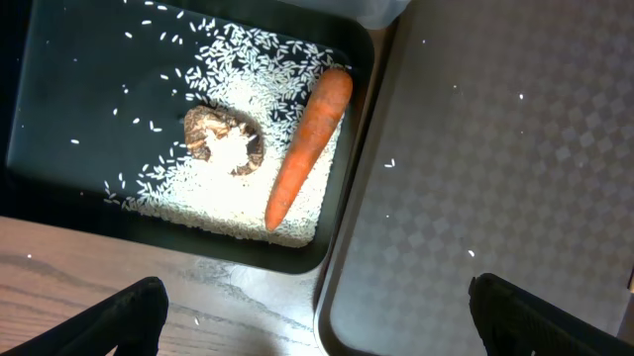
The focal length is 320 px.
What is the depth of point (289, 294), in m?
0.28
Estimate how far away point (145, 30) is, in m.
0.25
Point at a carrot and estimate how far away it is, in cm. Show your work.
Position in the image: (331, 94)
Edges: (269, 229), (342, 70)
Apparent size = √((342 - 269)² + (229 - 70)²) = 175 px
Physical size ≈ 13.2 cm
Distance from the camera = focal length · physical size / apparent size = 320 · 13.2 / 175 = 24.1 cm
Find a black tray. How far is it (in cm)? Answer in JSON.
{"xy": [45, 201], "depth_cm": 25.2}
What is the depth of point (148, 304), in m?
0.09
